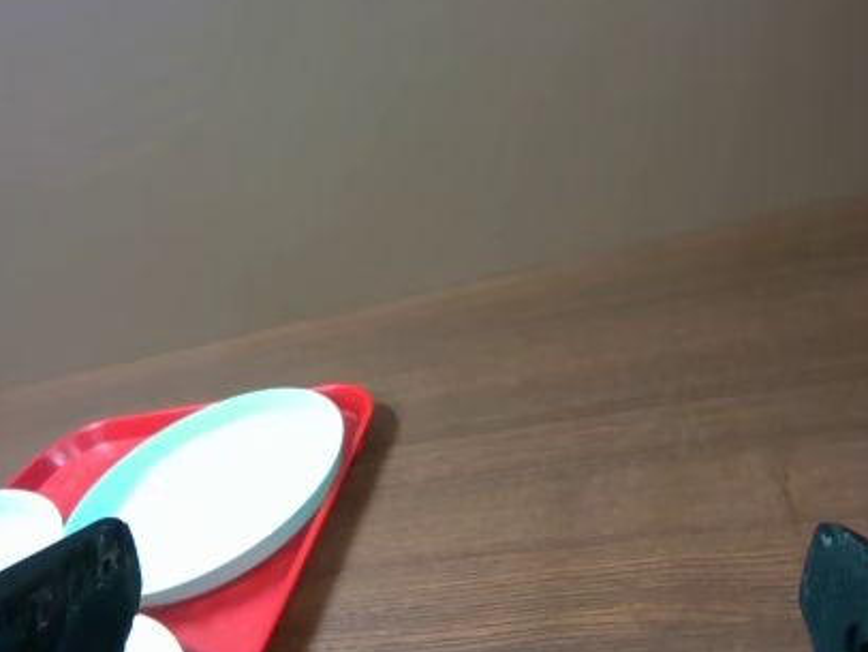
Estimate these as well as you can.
Relative to the claw's center line in the wrist camera, how far up or down is the red tray near x=223, y=623? Answer in meters. Roughly is fine. Number only. Positive means down.
Answer:
0.22
Which way to the red tray near x=223, y=623 from the tool tip, left or right?
Answer:
left
From the jaws, how far left or right is the white plate near x=217, y=488? Answer in meters. Roughly is fine. Number only. Use signs: + is right.
Answer:
-0.17
Is the gripper going to be short of the red tray near x=223, y=623 even after moving 0.38 meters in the direction it points?
Answer:
No
Would the white plate near x=217, y=488 remain out ahead of the end effector after it moves 0.1 meters forward?
Answer:
Yes
